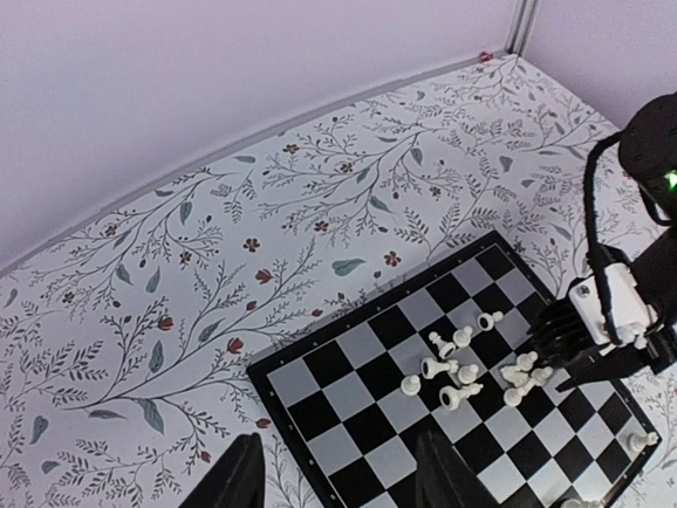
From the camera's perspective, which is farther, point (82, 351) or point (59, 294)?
point (59, 294)

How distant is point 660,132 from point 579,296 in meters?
0.104

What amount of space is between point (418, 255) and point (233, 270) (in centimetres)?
18.4

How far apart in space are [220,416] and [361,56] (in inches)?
19.27

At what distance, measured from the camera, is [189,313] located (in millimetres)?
359

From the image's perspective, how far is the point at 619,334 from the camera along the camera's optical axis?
0.574 ft

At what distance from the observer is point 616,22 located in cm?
48.0

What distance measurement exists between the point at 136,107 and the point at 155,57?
61 mm

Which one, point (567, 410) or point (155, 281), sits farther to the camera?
point (155, 281)

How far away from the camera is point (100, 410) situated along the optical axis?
302 mm

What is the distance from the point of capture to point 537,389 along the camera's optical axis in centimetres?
30.3

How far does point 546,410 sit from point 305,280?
0.823ft

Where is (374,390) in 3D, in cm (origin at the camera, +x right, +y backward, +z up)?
(2.8, -30.7, -10.9)

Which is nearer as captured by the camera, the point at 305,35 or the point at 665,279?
the point at 665,279

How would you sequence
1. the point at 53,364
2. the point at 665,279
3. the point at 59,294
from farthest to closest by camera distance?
the point at 59,294
the point at 53,364
the point at 665,279

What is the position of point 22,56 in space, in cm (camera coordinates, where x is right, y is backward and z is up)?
(-29.5, -26.1, 18.3)

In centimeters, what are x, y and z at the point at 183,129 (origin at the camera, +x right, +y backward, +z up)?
(-19.0, -44.9, 15.3)

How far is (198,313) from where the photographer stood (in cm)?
35.9

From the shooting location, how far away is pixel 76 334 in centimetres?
34.1

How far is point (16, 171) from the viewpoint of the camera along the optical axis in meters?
0.334

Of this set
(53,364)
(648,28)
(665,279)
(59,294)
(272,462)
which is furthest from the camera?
(648,28)

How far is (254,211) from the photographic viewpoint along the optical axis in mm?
425

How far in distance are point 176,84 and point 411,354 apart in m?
0.376
